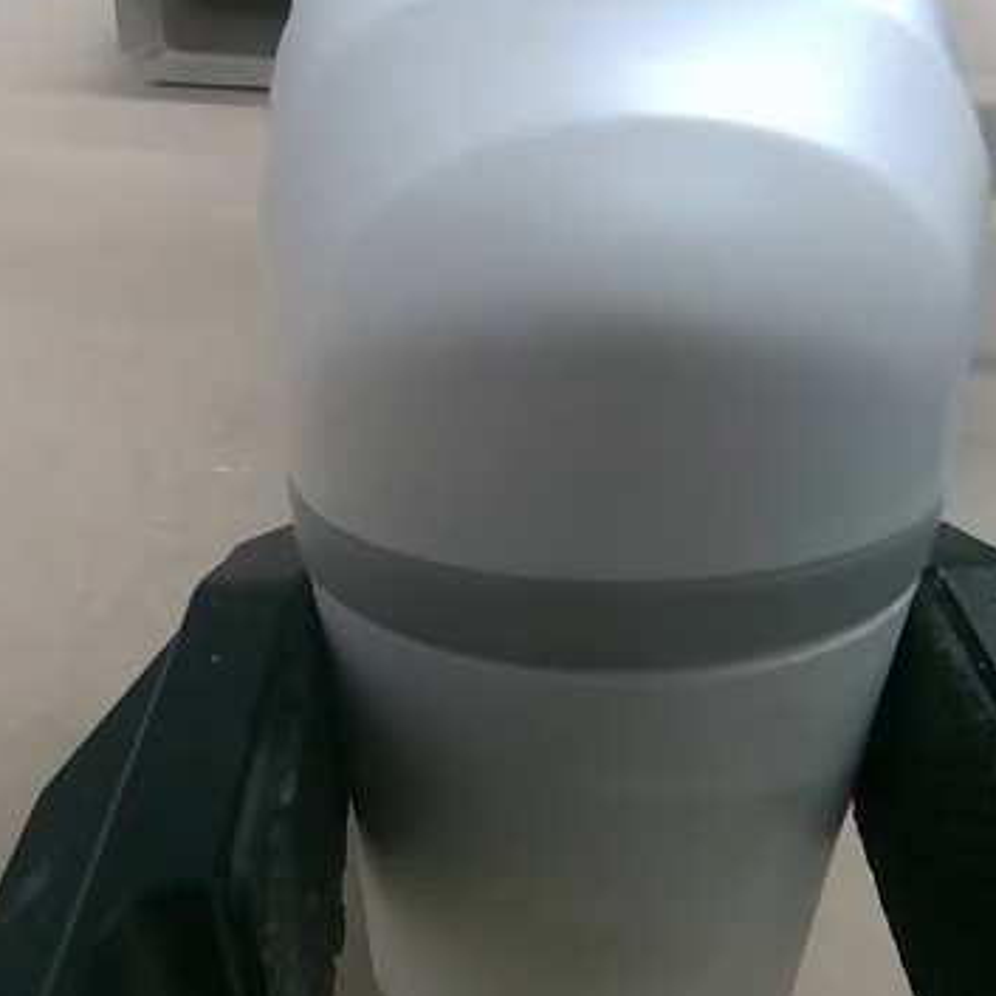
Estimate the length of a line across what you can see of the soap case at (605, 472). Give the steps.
True span ≈ 4.1 cm
Opposite edges: (289, 472), (946, 472)
Span in the image = 946 − 289 = 657 px
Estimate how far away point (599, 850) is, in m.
0.074
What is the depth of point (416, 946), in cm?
8.9
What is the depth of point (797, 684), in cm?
6.9
